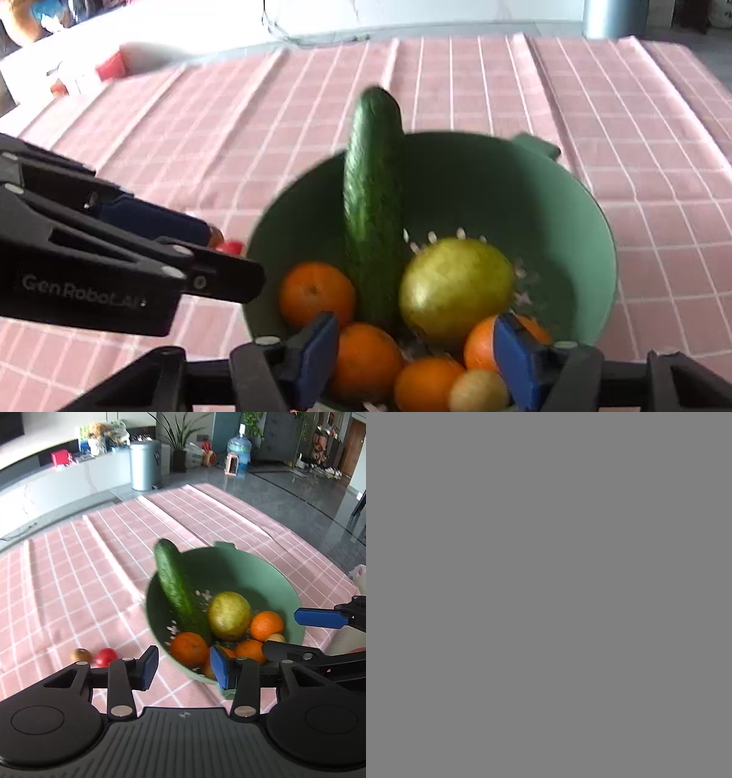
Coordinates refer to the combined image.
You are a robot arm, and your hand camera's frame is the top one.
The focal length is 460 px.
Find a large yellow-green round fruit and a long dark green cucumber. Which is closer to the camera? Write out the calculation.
Large yellow-green round fruit: pixel (455, 287), depth ≈ 23.4 cm
Long dark green cucumber: pixel (371, 217), depth ≈ 26.0 cm
Depths: 23.4 < 26.0
Closer: large yellow-green round fruit
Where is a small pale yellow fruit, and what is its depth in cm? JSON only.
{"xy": [477, 393], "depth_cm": 18.9}
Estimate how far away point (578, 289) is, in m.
0.247
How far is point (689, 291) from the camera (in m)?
0.280
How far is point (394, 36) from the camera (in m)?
1.634
